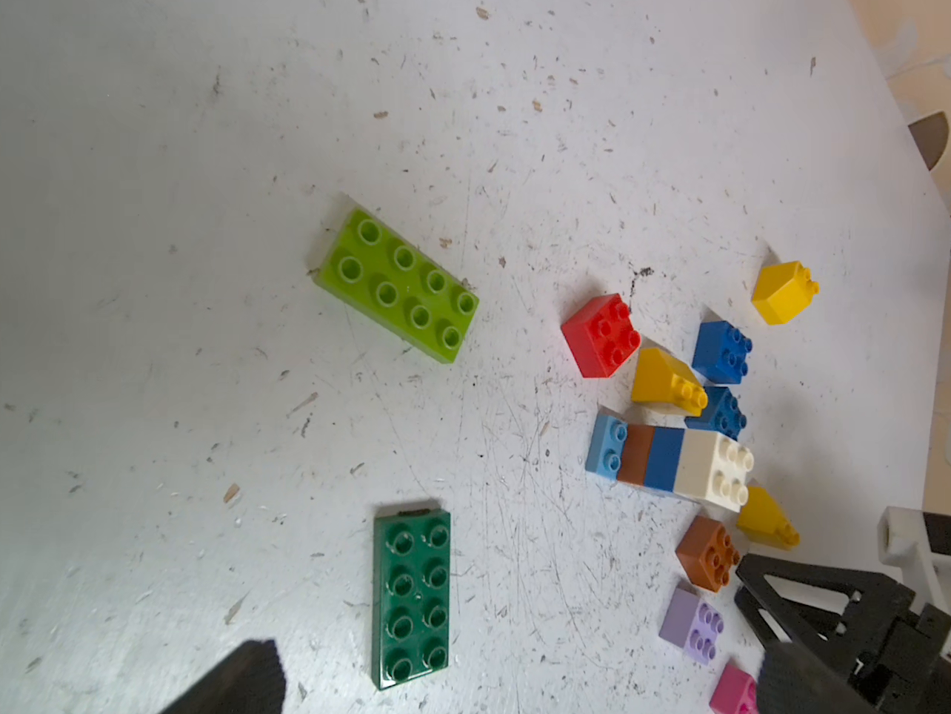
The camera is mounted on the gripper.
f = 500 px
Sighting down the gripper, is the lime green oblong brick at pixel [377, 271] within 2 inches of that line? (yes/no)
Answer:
No.
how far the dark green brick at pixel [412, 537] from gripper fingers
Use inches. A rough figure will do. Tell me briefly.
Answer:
5 inches away.
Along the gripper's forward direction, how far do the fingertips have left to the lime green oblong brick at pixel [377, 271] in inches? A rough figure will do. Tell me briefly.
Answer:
The lime green oblong brick at pixel [377, 271]: 5 inches.
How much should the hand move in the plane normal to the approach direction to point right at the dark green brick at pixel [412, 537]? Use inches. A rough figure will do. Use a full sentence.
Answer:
It's 2 inches left and 2 inches down in the gripper's frame.
